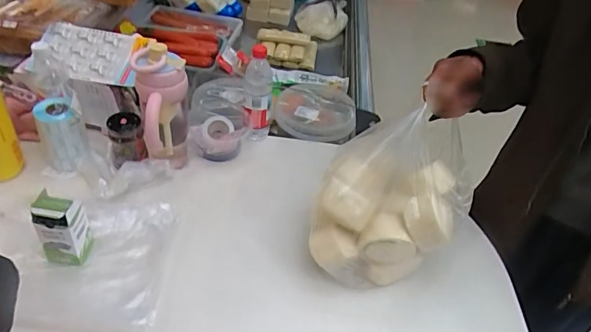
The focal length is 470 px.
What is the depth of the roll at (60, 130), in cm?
94.4
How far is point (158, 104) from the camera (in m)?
0.88
